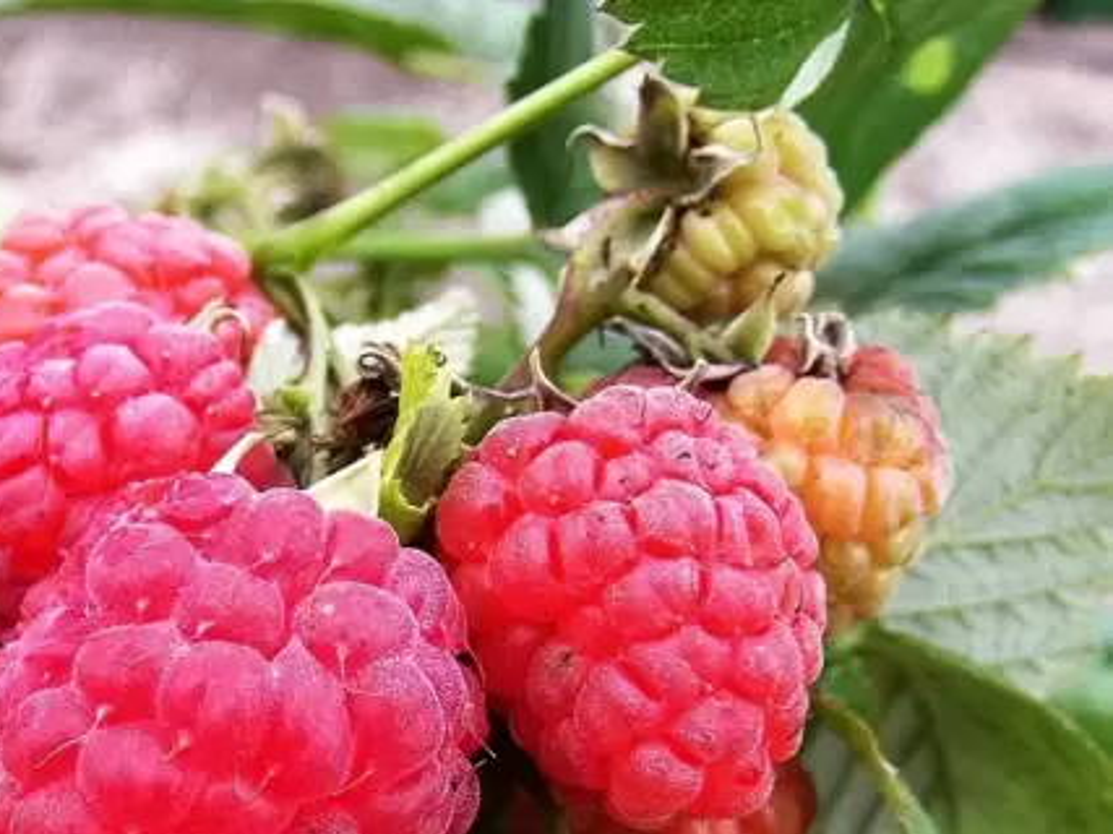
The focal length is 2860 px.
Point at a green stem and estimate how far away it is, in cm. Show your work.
Location: (431, 168)
Endpoints: (264, 267), (629, 56)
Size in the image = sqrt((629 - 264)^2 + (267 - 56)^2) = 422 px
Real size ≈ 2.3 cm
Depth = focal length * real size / size in the image = 2860 * 2.3 / 422 = 15.6 cm
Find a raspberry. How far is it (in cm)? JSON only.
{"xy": [220, 751], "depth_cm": 11.7}
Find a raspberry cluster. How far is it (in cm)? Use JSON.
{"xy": [337, 767], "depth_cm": 11.8}
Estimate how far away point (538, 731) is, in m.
0.128
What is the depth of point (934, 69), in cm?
18.1
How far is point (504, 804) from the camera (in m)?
0.140
